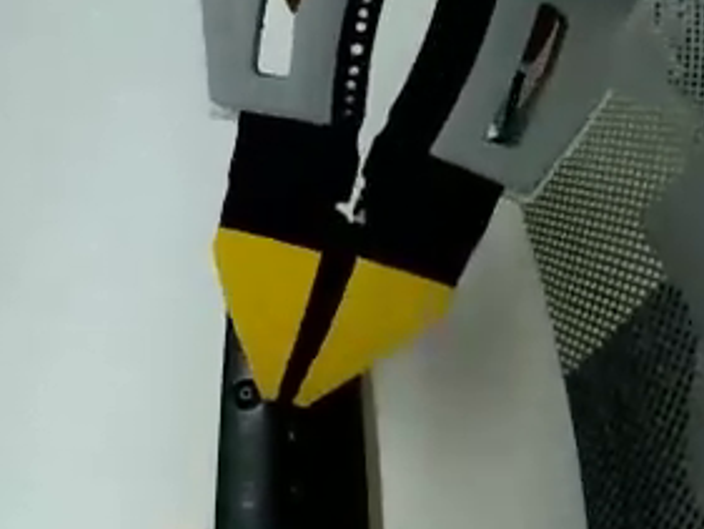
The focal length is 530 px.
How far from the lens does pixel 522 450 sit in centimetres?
15.1

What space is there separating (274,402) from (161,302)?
0.06 metres

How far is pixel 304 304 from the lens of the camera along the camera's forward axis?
11.8 centimetres

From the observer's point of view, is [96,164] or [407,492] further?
[96,164]

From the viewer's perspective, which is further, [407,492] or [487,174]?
[407,492]

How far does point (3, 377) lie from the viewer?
0.14 metres

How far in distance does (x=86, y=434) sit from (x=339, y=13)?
0.13m

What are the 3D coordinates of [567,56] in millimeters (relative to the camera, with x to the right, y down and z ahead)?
(43, -40, 92)

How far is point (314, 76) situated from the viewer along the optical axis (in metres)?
0.10

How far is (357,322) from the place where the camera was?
12.0cm

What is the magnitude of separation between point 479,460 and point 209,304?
0.327 feet

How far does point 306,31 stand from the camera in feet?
0.30

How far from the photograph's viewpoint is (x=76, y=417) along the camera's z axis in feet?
0.46

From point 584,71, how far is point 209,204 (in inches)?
5.72

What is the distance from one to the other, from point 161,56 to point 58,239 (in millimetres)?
130

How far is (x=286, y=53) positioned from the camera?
26.4 cm

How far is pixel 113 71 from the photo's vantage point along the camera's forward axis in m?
0.25

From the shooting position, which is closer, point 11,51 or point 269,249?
point 269,249

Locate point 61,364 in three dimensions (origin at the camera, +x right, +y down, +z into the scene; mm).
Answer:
(-94, 32, 151)

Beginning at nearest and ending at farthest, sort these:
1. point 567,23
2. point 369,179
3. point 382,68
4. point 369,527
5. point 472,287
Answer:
point 567,23
point 369,179
point 369,527
point 472,287
point 382,68

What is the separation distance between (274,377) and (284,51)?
195 mm

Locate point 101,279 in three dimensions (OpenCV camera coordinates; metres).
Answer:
(-0.088, 0.005, 0.172)

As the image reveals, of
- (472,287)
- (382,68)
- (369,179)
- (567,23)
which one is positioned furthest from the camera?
(382,68)
